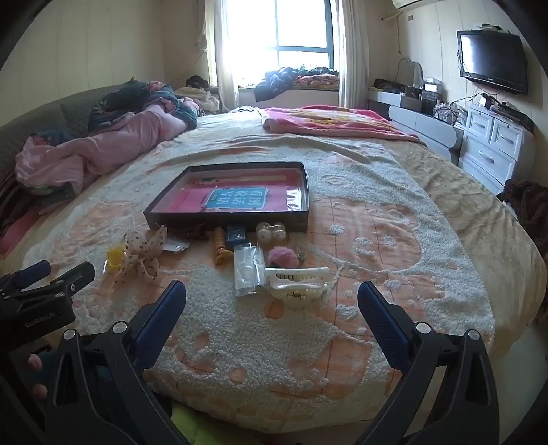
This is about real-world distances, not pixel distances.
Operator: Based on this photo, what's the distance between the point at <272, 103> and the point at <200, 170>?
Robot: Close to 251.2 centimetres.
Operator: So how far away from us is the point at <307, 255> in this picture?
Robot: That's 29.4 centimetres.
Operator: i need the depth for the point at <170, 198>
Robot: About 43.7 centimetres from the camera.
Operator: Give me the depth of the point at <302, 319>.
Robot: Close to 21.1 centimetres.
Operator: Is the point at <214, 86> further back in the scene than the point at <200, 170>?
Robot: yes
